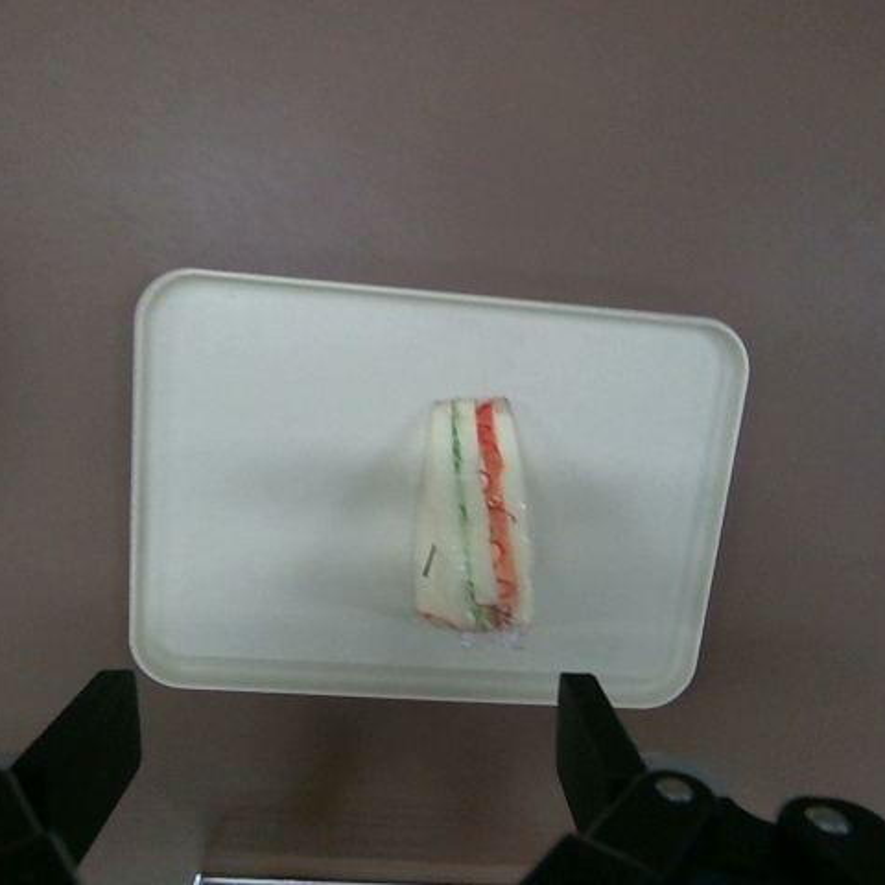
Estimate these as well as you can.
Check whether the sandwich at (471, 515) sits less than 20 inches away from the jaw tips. Yep.
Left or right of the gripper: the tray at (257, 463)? Left.
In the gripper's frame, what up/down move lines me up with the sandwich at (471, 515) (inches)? Down 0.9 inches.
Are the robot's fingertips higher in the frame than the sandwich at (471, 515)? Nope.
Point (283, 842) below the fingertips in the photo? Yep.
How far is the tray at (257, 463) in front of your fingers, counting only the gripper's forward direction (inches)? ~11.4 inches.
